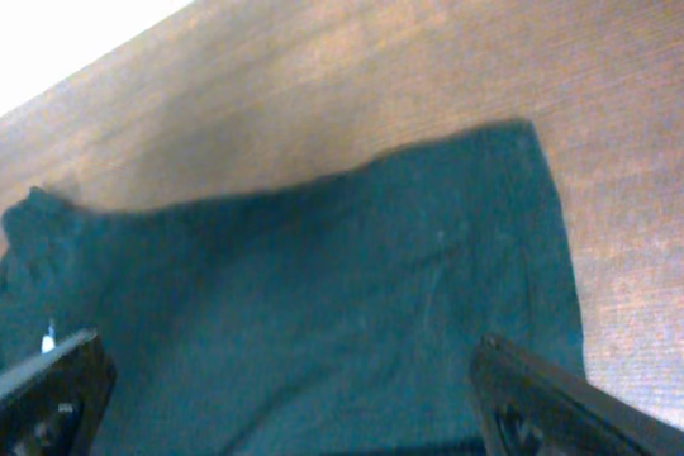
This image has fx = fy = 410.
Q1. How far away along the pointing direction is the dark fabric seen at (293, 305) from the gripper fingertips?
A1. Roughly 6.9 in

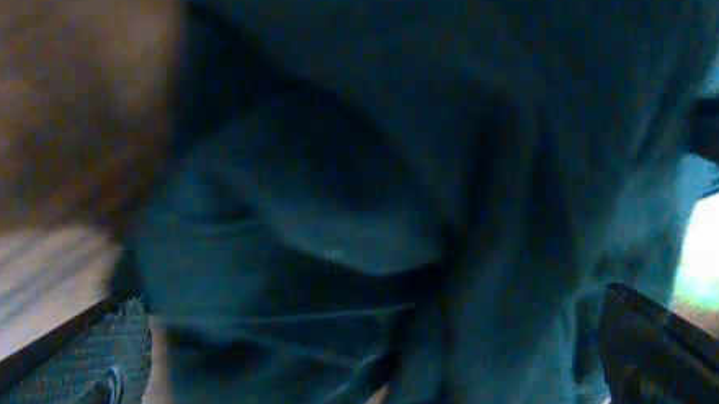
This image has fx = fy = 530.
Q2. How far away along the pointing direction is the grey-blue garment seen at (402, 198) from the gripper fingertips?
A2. Roughly 0.7 in

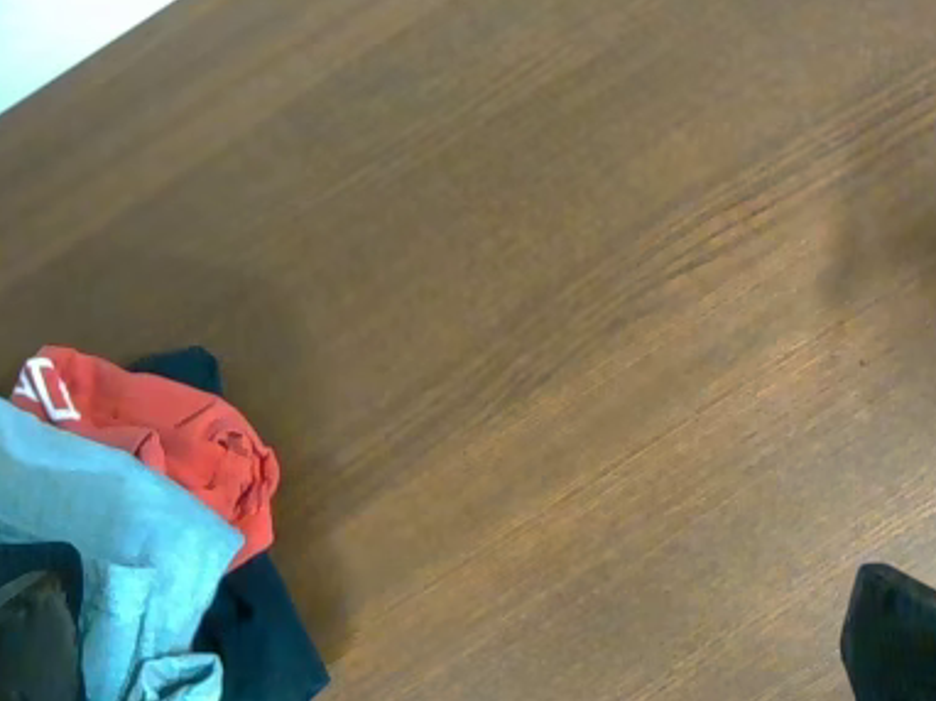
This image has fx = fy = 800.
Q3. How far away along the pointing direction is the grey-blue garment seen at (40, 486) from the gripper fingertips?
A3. Roughly 8.6 in

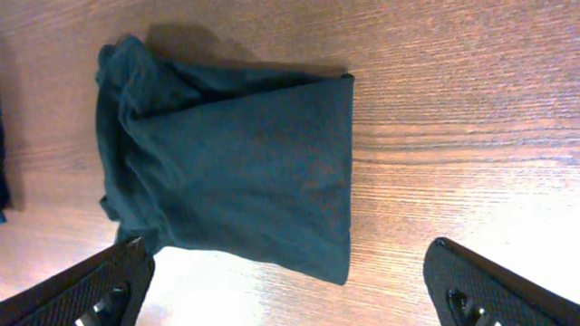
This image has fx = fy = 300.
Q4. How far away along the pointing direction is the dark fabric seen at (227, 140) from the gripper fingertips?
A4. Roughly 6.0 in

